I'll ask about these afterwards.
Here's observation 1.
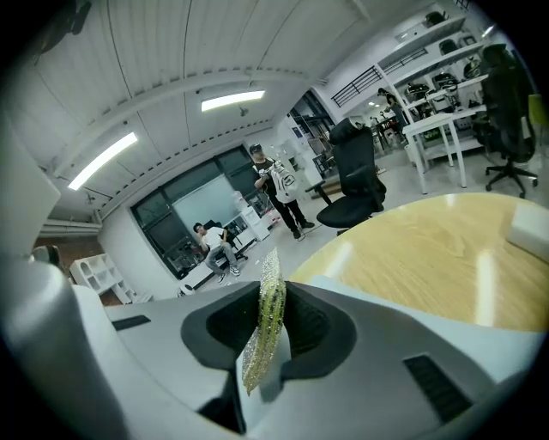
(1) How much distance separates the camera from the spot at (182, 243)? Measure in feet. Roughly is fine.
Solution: 11 feet.
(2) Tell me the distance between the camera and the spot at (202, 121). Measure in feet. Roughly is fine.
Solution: 8 feet.
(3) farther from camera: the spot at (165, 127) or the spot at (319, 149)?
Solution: The spot at (319, 149).
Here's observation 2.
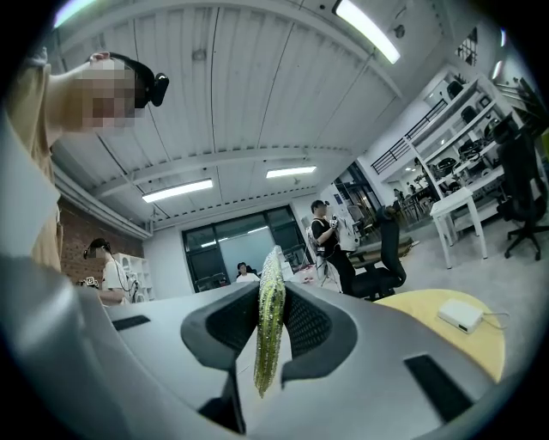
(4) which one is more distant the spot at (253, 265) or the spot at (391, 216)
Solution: The spot at (253, 265).
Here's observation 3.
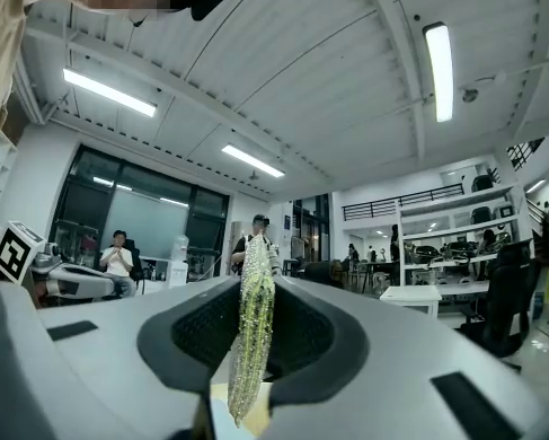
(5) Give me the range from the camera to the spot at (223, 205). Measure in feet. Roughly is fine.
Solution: 16 feet.
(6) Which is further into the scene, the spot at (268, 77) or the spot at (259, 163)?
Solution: The spot at (259, 163).
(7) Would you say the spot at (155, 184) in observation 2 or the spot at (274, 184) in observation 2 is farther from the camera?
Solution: The spot at (274, 184) in observation 2.
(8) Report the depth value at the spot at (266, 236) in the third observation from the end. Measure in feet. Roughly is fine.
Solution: 11 feet.
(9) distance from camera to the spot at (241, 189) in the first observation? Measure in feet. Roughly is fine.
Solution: 13 feet.
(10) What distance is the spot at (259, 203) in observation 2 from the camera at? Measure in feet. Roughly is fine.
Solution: 14 feet.
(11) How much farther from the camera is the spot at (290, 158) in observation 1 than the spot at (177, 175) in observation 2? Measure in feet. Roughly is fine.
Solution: 6 feet.
